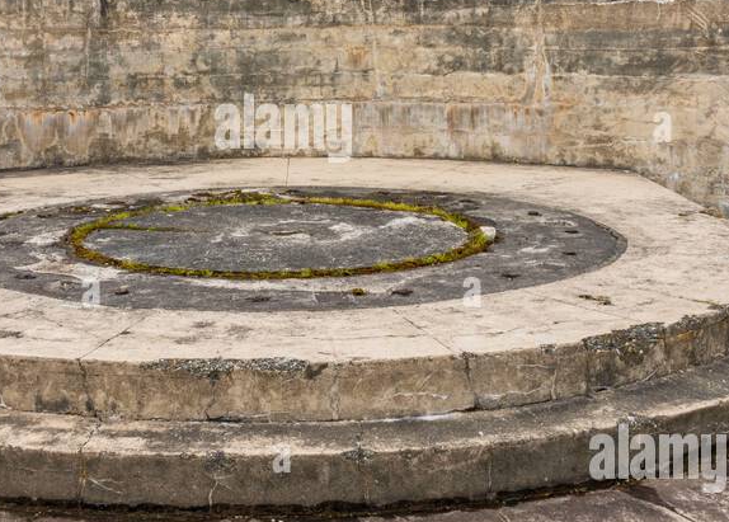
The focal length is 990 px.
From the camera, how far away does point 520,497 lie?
3.97 metres

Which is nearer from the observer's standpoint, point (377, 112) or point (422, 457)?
point (422, 457)

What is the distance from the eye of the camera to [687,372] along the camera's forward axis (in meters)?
4.75

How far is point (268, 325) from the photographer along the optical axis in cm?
450

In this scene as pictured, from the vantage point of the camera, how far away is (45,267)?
5.71 meters

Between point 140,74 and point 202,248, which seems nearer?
point 202,248

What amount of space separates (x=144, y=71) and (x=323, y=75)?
6.18 feet

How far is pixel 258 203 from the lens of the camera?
774 cm

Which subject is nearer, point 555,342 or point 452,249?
point 555,342

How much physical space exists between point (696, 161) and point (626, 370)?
552 cm

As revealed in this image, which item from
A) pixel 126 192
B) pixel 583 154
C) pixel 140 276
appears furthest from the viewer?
pixel 583 154

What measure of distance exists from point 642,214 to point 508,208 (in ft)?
3.12

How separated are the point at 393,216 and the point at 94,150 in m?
4.00

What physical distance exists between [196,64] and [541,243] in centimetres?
508

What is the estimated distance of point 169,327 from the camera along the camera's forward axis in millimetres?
4457

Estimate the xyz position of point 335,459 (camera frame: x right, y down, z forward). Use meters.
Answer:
(-0.11, 0.74, 3.80)

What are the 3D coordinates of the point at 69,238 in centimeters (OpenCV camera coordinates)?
(-198, -15, 650)

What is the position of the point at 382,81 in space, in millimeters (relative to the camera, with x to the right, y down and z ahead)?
(187, -1893, 10377)

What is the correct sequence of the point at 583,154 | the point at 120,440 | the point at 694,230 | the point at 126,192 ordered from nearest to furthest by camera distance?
1. the point at 120,440
2. the point at 694,230
3. the point at 126,192
4. the point at 583,154

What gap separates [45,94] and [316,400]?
663 centimetres

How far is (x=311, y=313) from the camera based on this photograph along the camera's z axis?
4729 millimetres

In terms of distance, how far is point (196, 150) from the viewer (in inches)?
406

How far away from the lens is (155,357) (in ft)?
13.3
